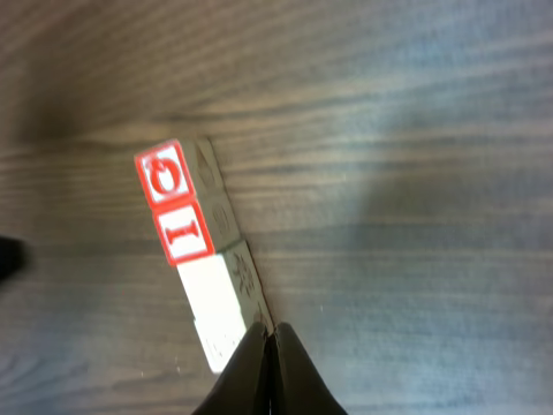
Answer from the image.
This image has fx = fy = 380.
The distance between the camera and point (55, 155) comes out to 9.8 inches.
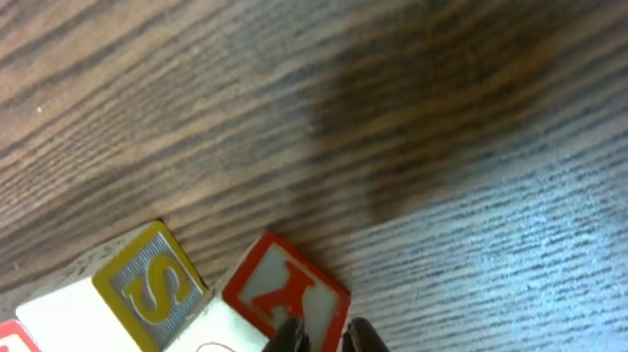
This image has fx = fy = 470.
The distance between the camera and point (18, 292) comes out to 6.1 inches.
